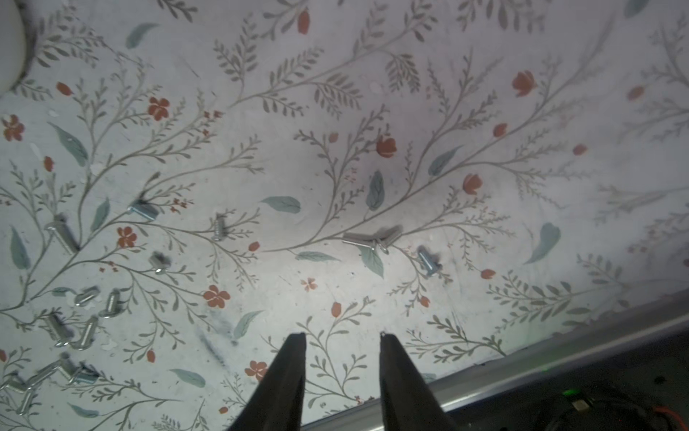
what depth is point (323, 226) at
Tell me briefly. Along the camera's viewing axis, point (323, 226) is 16.1cm out.
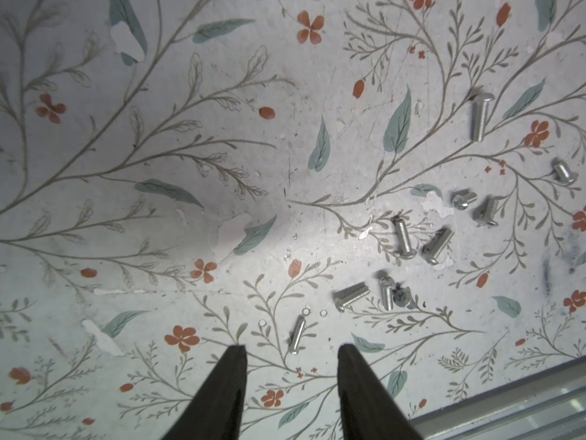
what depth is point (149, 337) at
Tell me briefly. Along the camera's viewing axis, point (149, 337) is 15.4cm out.
